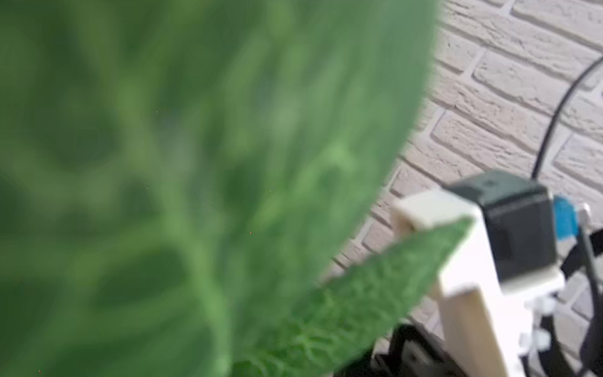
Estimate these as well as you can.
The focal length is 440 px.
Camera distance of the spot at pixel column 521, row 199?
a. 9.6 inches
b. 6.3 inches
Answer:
b. 6.3 inches
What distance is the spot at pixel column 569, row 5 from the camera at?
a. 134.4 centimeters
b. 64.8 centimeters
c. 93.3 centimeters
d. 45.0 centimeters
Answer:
b. 64.8 centimeters
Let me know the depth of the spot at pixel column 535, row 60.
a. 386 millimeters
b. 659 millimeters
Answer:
b. 659 millimeters
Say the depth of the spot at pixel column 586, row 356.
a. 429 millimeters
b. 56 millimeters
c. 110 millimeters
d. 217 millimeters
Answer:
d. 217 millimeters
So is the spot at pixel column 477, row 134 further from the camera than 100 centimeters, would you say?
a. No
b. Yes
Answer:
a. No
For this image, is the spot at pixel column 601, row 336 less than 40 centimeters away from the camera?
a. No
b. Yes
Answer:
b. Yes
